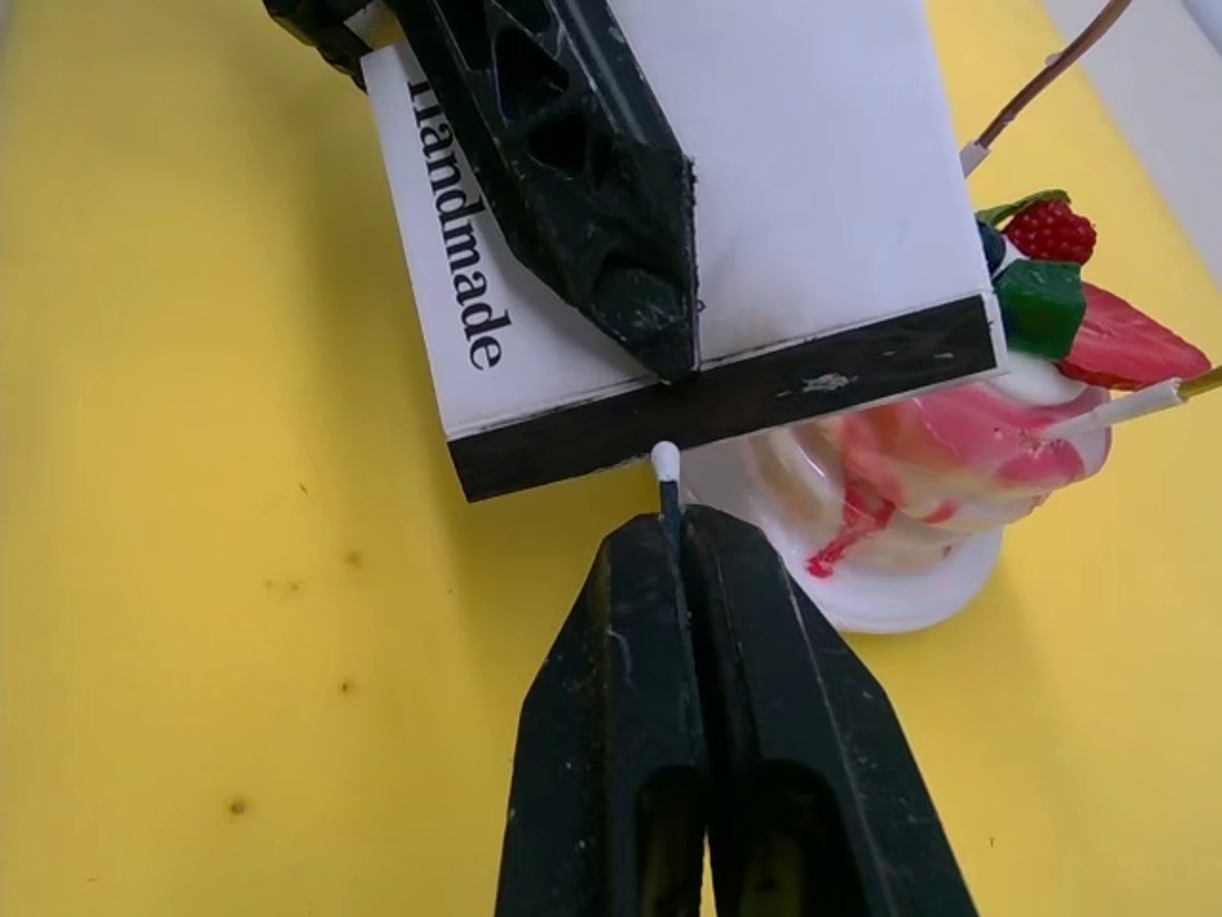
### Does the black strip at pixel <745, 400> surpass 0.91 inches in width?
No

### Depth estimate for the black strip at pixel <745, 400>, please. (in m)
Depth: 0.109 meters.

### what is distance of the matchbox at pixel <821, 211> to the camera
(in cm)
Depth: 10.8 centimeters.

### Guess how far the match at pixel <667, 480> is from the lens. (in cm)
Estimated at 10.8 centimeters.

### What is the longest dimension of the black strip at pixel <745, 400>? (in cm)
Roughly 8.3 centimeters at its longest.

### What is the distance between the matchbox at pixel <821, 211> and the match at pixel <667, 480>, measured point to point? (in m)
Straight line: 0.046 meters.

